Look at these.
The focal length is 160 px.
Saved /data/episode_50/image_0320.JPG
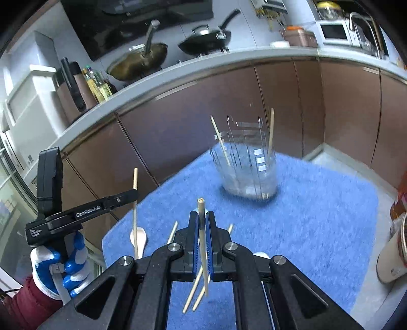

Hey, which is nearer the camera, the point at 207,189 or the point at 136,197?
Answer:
The point at 136,197
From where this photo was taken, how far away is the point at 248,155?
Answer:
Roughly 29.2 centimeters
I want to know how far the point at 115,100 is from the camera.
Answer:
Roughly 40.6 centimeters
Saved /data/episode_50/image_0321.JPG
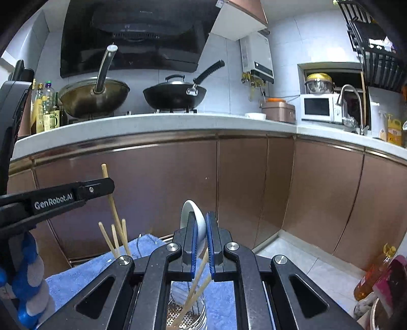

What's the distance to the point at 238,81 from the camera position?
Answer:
Roughly 117.0 centimeters
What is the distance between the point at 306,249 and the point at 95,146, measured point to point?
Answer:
Roughly 124.1 centimeters
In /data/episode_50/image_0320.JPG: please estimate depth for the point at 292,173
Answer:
Roughly 36.9 centimeters
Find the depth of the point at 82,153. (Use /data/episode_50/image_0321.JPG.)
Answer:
Roughly 29.7 centimeters
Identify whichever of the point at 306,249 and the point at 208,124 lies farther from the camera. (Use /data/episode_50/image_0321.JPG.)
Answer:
The point at 306,249
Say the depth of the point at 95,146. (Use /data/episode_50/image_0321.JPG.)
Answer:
Roughly 31.2 centimeters
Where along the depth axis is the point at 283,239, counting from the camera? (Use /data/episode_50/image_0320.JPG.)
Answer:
Roughly 25.4 centimeters
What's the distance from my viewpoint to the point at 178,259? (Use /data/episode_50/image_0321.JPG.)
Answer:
Roughly 7.3 centimeters
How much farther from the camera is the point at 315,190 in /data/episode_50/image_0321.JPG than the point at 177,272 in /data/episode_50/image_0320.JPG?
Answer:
67.8 centimeters
